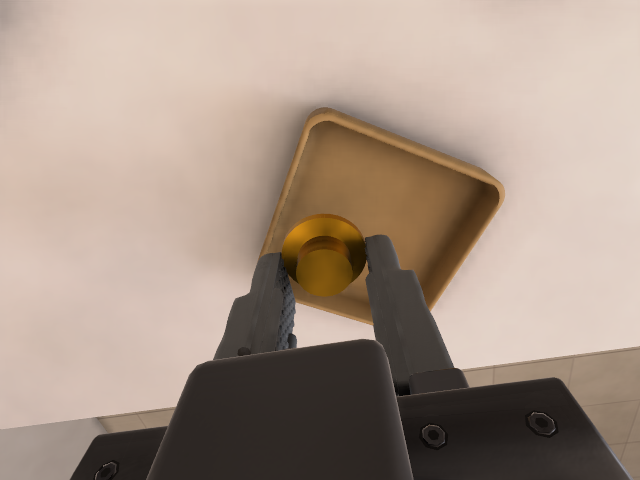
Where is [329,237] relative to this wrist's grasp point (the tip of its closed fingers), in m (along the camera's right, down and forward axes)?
(0.000, -0.015, -0.016)

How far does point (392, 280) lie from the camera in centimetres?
11.7

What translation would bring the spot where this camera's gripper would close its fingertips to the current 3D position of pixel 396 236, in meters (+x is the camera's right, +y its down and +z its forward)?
(0.039, -0.016, 0.043)

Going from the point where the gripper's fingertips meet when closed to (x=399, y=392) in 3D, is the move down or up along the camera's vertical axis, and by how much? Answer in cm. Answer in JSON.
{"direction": "down", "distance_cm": 2.3}

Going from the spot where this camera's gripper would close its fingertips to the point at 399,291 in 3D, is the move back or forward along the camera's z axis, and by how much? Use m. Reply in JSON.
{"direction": "back", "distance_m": 0.046}

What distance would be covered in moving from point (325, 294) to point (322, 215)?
0.032 meters

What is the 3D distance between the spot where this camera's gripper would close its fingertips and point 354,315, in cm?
5.5

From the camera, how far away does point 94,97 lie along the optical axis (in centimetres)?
17.0

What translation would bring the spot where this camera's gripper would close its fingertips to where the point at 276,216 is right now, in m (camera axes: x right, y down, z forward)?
(-0.025, -0.025, 0.014)

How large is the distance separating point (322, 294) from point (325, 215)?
0.032 meters

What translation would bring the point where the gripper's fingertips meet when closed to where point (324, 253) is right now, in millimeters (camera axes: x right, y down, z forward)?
(-2, -9, -24)

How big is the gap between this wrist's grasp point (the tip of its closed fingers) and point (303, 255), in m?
0.025

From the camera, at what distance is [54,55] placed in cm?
16.1

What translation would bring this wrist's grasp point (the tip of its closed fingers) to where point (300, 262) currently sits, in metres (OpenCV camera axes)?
(-0.011, -0.005, -0.022)

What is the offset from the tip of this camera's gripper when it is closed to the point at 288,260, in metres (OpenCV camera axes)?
(-0.017, -0.005, -0.008)

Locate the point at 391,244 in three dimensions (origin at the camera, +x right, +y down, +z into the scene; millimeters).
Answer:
(28, 2, 140)

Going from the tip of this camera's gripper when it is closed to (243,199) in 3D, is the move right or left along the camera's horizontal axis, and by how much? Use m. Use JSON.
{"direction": "left", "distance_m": 0.045}

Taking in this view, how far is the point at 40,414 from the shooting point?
0.923 feet

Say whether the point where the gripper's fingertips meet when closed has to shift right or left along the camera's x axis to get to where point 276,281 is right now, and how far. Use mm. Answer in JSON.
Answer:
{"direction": "left", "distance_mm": 20}

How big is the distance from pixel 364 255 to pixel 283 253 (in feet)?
0.111
